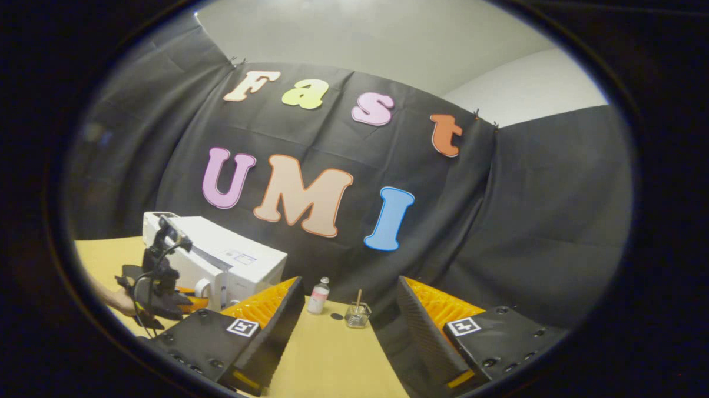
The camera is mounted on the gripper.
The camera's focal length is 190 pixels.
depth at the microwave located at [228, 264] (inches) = 14.6
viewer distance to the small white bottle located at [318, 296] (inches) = 23.9
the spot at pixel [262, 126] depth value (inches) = 29.4
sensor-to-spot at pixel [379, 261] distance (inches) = 31.2
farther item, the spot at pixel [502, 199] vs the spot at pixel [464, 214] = spot at pixel [464, 214]
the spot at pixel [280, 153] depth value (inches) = 29.6
